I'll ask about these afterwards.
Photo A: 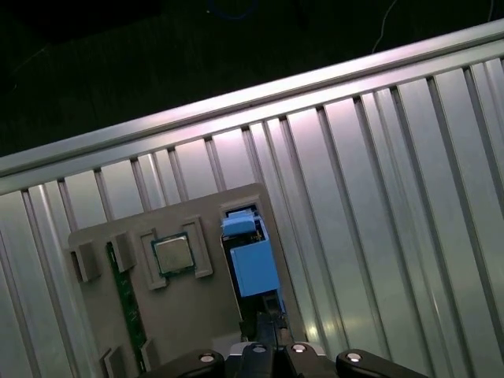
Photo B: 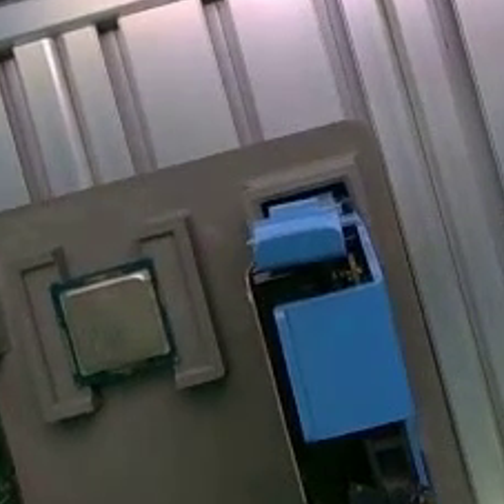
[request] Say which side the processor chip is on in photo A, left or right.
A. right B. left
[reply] B. left
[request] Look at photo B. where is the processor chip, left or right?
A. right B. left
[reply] B. left
